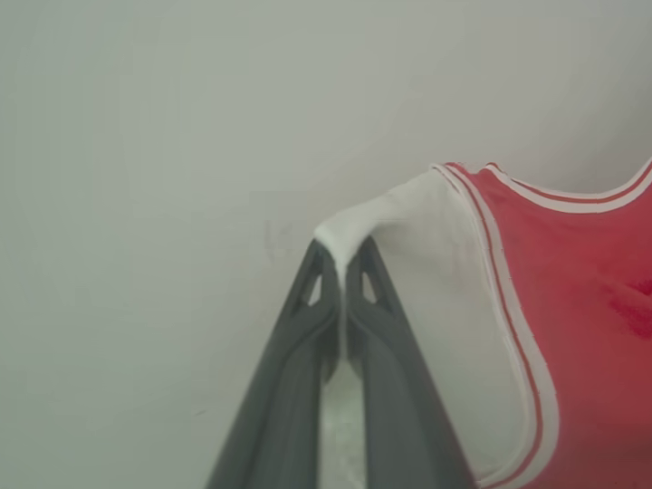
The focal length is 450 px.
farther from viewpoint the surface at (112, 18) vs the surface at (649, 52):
The surface at (649, 52)
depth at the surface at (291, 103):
27 cm
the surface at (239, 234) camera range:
30 cm
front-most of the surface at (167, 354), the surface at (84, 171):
The surface at (84, 171)
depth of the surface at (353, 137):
29 cm
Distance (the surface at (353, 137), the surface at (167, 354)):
20 cm
